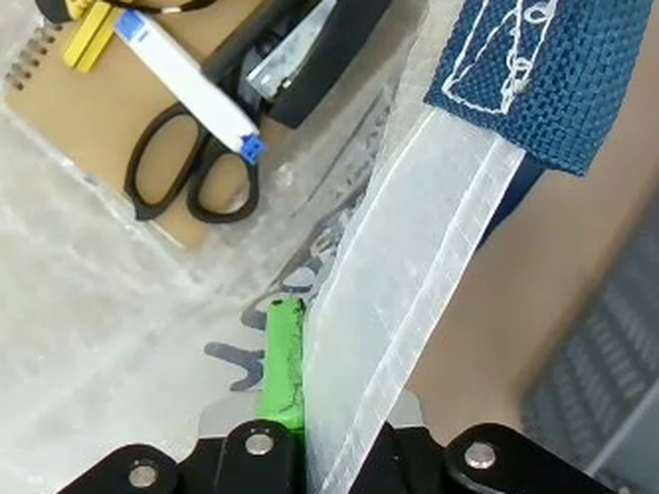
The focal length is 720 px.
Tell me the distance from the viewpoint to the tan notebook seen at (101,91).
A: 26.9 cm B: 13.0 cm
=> A
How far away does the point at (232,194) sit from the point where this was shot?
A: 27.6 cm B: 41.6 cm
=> A
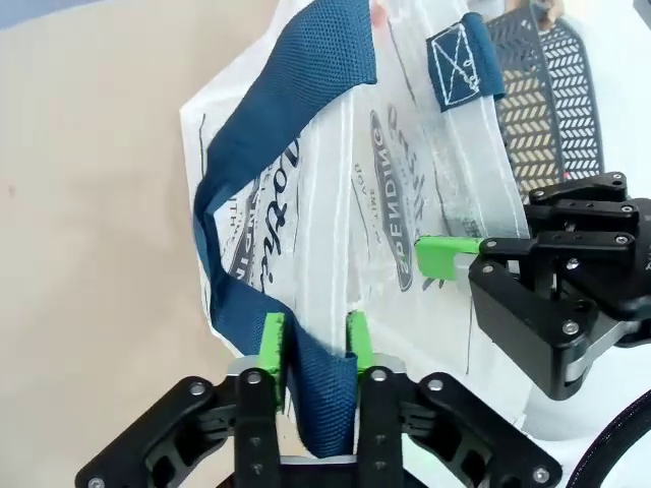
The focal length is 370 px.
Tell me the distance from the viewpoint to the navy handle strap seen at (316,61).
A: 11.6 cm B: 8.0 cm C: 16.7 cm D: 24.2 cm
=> A
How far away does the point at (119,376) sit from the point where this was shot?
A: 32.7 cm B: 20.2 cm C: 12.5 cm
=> A
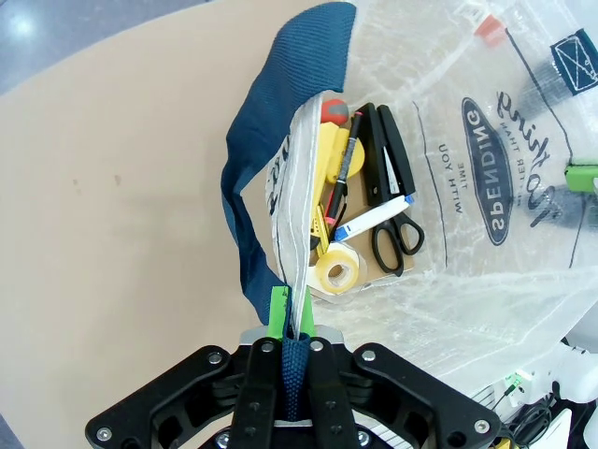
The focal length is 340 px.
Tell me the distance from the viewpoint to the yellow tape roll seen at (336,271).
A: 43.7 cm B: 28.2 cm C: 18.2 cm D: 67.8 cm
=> B
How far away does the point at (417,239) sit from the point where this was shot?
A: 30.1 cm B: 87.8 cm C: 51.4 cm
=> A
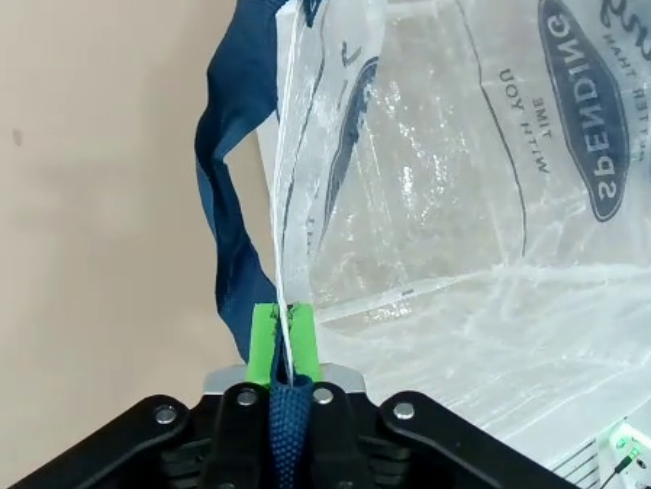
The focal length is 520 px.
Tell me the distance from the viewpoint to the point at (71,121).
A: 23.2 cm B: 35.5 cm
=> B
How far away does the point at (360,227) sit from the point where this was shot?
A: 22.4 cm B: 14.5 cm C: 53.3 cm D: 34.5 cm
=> D
